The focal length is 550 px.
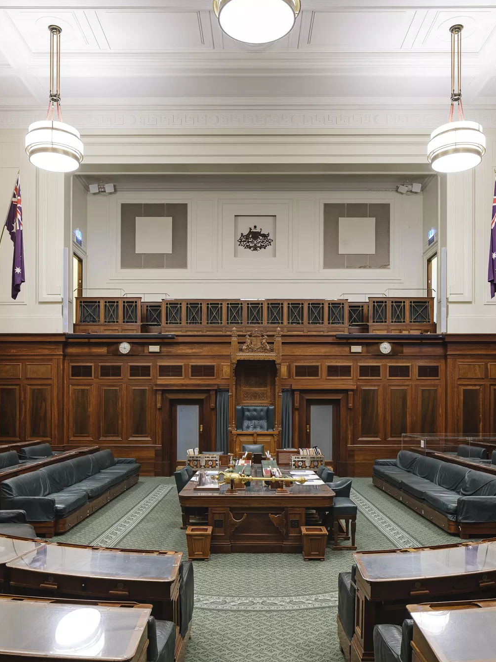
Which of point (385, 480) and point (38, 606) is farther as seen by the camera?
point (385, 480)

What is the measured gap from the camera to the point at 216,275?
53.4 feet

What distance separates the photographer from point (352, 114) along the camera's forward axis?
13.6m

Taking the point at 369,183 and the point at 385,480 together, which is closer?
the point at 385,480

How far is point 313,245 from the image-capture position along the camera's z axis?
16270 mm

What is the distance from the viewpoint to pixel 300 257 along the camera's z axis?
16242 mm

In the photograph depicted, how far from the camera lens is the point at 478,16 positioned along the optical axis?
34.2 feet

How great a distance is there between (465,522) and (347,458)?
19.3 feet

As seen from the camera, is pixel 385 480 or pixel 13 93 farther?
pixel 13 93

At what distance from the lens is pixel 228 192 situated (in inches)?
648

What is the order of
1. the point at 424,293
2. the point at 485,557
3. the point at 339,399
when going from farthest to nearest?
the point at 424,293 > the point at 339,399 > the point at 485,557

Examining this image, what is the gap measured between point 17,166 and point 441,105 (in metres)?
10.3

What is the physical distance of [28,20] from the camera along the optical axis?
10.8 m

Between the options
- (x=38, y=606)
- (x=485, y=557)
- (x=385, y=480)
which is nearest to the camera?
(x=38, y=606)

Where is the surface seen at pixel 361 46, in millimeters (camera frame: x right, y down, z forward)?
(2377, -5947, 11669)

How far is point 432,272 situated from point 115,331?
8.78 m

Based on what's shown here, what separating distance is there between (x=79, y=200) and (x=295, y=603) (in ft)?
44.5

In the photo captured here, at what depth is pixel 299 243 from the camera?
16281mm

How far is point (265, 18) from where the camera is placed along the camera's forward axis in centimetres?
551

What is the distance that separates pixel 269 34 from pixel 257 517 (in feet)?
17.4

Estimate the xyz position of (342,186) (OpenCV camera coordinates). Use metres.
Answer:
(2.78, -4.25, 16.31)

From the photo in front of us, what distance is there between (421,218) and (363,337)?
5.43 metres

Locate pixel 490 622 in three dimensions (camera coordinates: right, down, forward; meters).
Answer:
(0.93, 1.11, 2.08)
